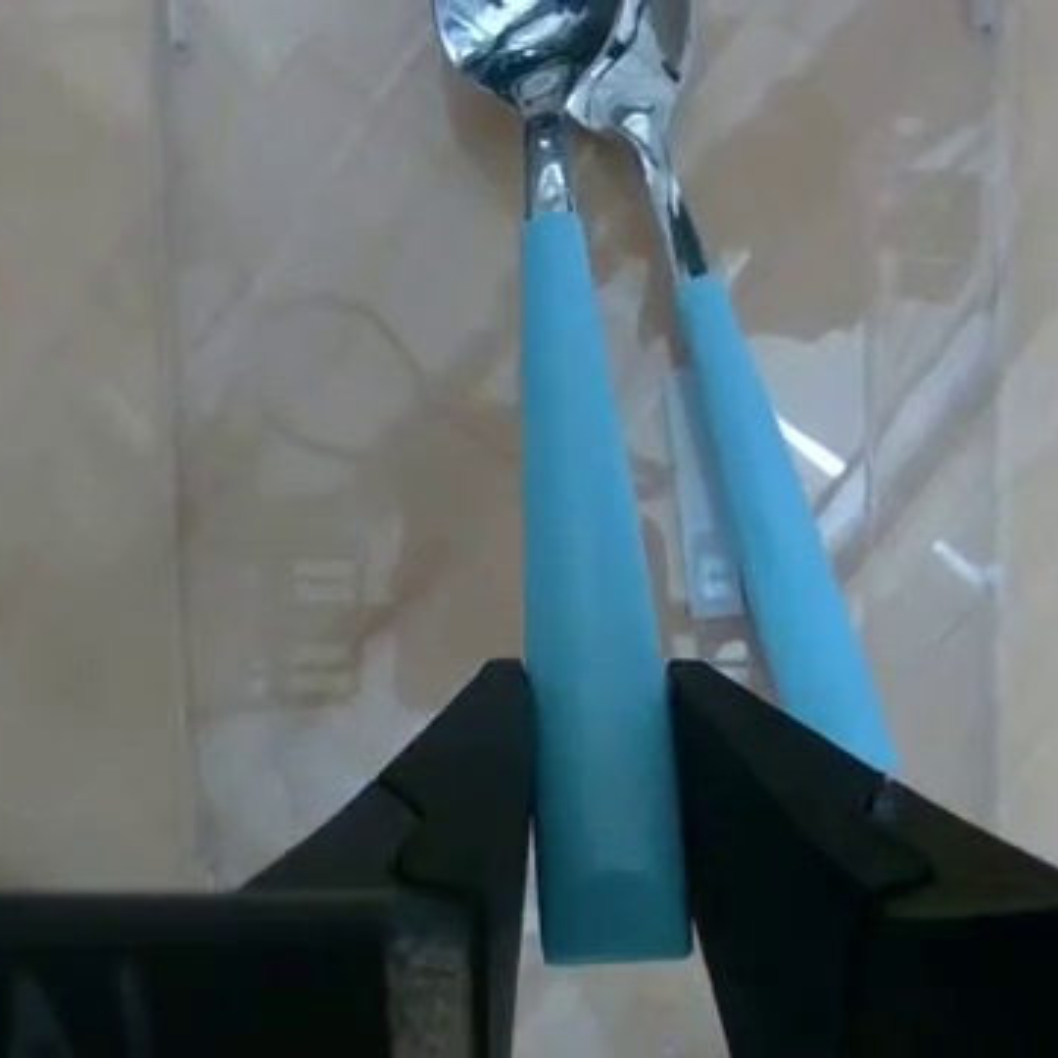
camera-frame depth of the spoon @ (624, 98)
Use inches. 6in
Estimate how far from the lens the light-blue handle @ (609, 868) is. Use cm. 8cm
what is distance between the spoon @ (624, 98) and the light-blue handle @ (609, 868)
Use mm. 130mm
